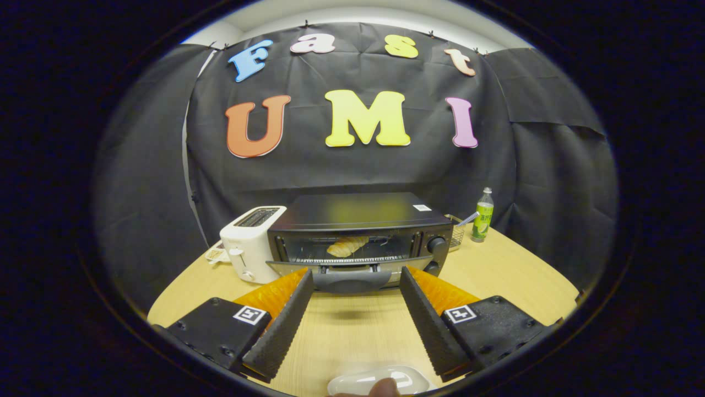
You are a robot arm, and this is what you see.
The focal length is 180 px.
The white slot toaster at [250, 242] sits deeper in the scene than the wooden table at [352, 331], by 6.8 cm.
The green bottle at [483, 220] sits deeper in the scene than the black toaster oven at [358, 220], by 17.3 cm.
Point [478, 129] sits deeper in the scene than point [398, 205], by 31.5 cm.
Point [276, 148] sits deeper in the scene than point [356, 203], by 23.0 cm.
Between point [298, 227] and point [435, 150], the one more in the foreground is point [298, 227].
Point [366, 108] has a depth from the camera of 64.6 cm.
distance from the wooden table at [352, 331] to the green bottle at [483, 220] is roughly 51.9 cm
